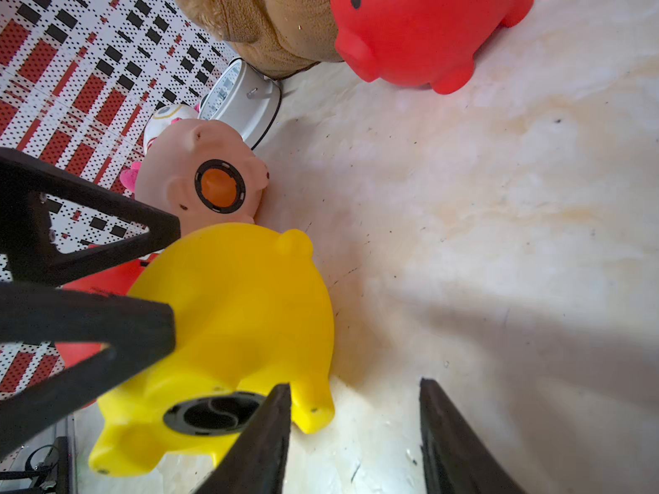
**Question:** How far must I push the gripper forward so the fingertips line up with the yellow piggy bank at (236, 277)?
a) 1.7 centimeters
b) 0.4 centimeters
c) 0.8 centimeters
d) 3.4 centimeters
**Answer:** d

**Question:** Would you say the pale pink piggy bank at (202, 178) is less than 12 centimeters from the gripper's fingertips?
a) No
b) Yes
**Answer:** a

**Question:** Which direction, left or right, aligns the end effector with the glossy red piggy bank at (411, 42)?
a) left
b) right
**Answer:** b

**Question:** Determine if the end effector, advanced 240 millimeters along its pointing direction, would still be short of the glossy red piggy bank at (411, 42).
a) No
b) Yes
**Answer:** a

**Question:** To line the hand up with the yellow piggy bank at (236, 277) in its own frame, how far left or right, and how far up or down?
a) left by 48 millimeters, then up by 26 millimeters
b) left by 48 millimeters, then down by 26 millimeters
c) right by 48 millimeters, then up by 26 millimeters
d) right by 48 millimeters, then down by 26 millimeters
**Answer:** a

